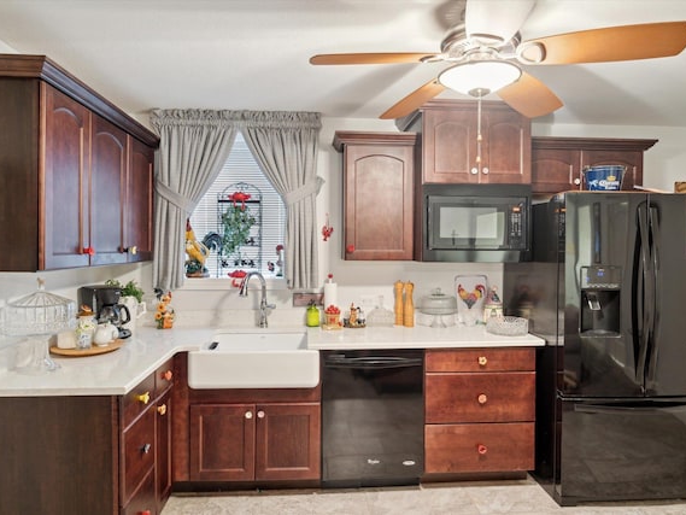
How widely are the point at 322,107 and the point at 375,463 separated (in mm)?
2246

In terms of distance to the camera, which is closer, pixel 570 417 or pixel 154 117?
pixel 570 417

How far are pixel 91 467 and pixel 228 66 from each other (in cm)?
195

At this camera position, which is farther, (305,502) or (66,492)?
(305,502)

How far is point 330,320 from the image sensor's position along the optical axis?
3112mm

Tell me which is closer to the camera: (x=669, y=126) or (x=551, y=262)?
(x=551, y=262)

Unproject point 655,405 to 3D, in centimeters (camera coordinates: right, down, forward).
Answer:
(174, 83, 262)

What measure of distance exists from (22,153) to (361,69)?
159 cm

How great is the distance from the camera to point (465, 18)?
4.93ft

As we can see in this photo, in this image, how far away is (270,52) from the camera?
2.23 meters

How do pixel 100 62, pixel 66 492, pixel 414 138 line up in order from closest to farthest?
pixel 66 492 < pixel 100 62 < pixel 414 138

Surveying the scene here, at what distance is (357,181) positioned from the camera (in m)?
3.02

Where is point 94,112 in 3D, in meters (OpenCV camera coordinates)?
(-1.22, -0.71, 2.26)

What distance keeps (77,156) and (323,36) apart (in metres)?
1.24

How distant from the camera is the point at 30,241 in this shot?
182cm

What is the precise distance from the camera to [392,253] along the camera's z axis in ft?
9.96

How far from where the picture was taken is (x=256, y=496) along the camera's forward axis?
2654 mm

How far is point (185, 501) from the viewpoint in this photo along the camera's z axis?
2.59 metres

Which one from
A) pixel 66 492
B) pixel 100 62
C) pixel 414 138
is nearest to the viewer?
pixel 66 492

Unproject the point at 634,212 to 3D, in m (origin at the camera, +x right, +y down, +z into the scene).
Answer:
(1.59, -0.24, 2.56)

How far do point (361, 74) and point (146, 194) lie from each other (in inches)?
62.0

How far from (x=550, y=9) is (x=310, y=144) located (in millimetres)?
1724

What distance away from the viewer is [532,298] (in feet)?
9.67
